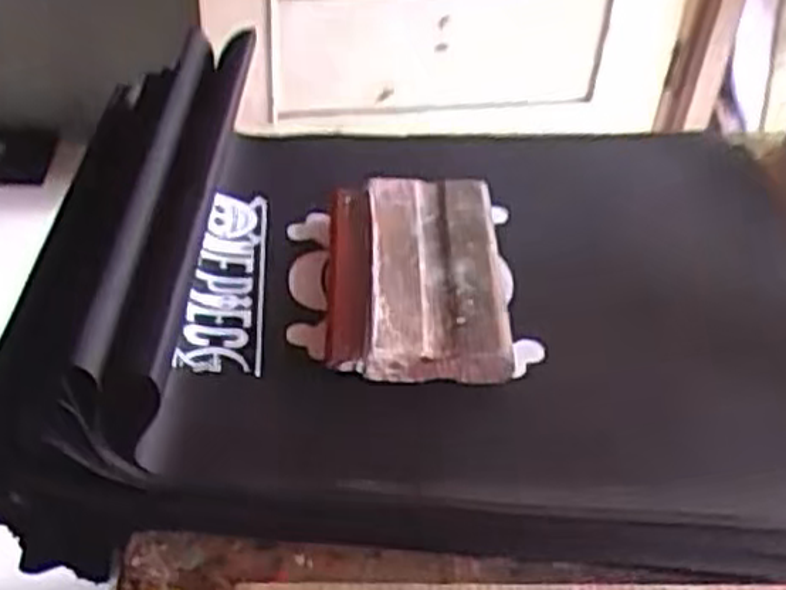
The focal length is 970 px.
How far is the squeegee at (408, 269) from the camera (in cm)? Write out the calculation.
Endpoints: (419, 179), (419, 382)
Physical size ≈ 13.8 cm
Apparent size = 382 - 179 = 203 px
Depth = focal length · physical size / apparent size = 970 · 13.8 / 203 = 65.9 cm
